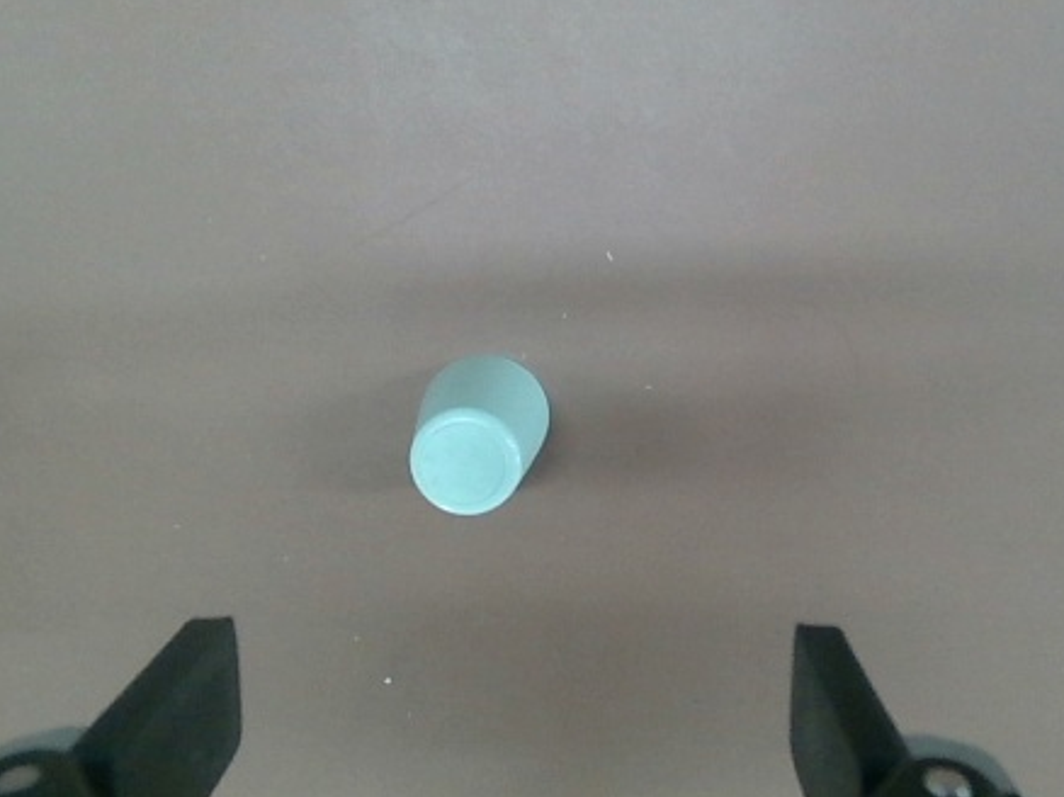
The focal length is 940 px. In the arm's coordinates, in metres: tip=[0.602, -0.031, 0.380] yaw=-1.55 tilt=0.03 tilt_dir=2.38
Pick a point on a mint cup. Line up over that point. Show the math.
Mint cup: pixel (474, 436)
Where the gripper would land: (577, 315)
Offset right in the picture ≈ -0.050 m
Offset up in the picture ≈ -0.047 m
Picture right, in the arm's axes = (cos(yaw), sin(yaw)) = (cos(-1.55), sin(-1.55)) = (0.021, -1.000)
Picture up, in the arm's axes = (-sin(yaw), cos(yaw)) = (1.000, 0.021)
Move = offset right · picture right + offset up · picture up = -0.050 · (0.021, -1.000) + (-0.047) · (1.000, 0.021) = (-0.048, 0.049) m
Target = tip + move = (0.602, -0.031) + (-0.048, 0.049) = (0.554, 0.018) m
Distance to move = √((-0.048)² + 0.049²) = 0.069 m
Lined up before moving (within 0.02 m)? 0.069 ≥ 0.02, so no
